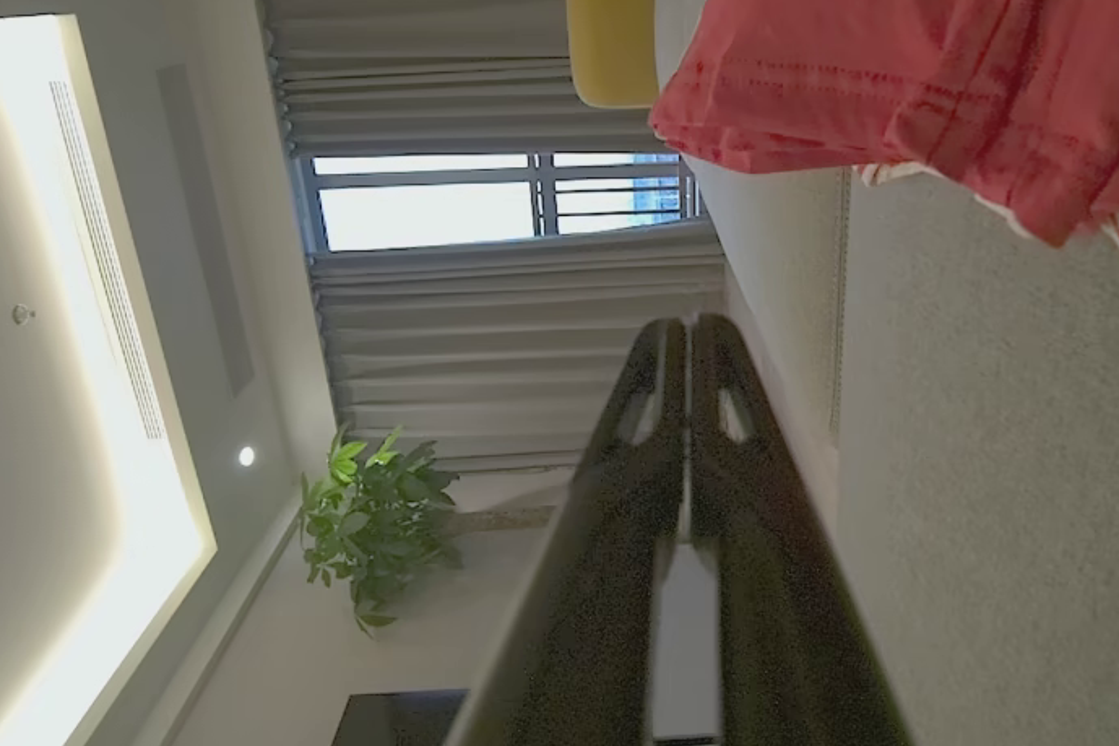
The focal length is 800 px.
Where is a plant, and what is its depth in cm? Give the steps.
Pixel: (379, 503)
Edge pixels: (377, 446), (384, 625)
Size in the image = √((384 - 377)² + (625 - 446)²) = 179 px
Physical size ≈ 74.5 cm
Distance = focal length × physical size / size in the image = 800 × 74.5 / 179 = 333.0 cm
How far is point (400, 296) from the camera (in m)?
3.966
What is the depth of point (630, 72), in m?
2.784
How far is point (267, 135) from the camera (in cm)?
357.1
